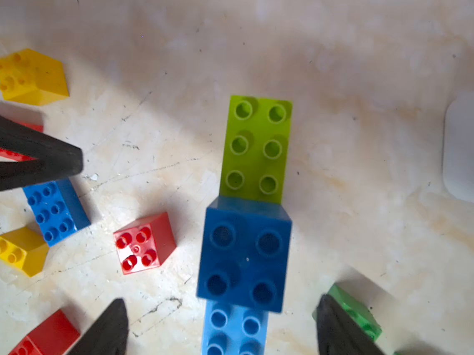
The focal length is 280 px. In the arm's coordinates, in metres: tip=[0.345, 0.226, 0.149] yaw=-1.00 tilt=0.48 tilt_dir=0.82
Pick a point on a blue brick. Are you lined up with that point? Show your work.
Blue brick: at (248, 228)
Where the gripper would land: (220, 309)
Error right in the picture ≈ 0.010 m
Error up in the picture ≈ 0.027 m
Picture right, in the arm's axes = (cos(yaw), sin(yaw)) = (cos(-1.00), sin(-1.00)) = (0.540, -0.841)
Picture up, in the arm's axes = (-sin(yaw), cos(yaw)) = (0.841, 0.540)
Move = error right * picture right + error up * picture up = 0.010 * (0.540, -0.841) + 0.027 * (0.841, 0.540) = (0.028, 0.006) m
Target = tip + move = (0.345, 0.226) + (0.028, 0.006) = (0.373, 0.232) m
Length of the move = sqrt(0.028^2 + 0.006^2) = 0.029 m
Lined up (within 0.02 m)? 0.029 >= 0.02, so no
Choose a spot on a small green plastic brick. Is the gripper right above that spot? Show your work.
Small green plastic brick: at (259, 118)
Where the gripper would land: (220, 309)
Error right in the picture ≈ 0.015 m
Error up in the picture ≈ 0.069 m
Picture right, in the arm's axes = (cos(yaw), sin(yaw)) = (cos(-1.00), sin(-1.00)) = (0.540, -0.841)
Picture up, in the arm's axes = (-sin(yaw), cos(yaw)) = (0.841, 0.540)
Move = error right * picture right + error up * picture up = 0.015 * (0.540, -0.841) + 0.069 * (0.841, 0.540) = (0.066, 0.025) m
Target = tip + move = (0.345, 0.226) + (0.066, 0.025) = (0.411, 0.251) m
Length of the move = sqrt(0.066^2 + 0.025^2) = 0.071 m
Lined up (within 0.02 m)? 0.071 >= 0.02, so no
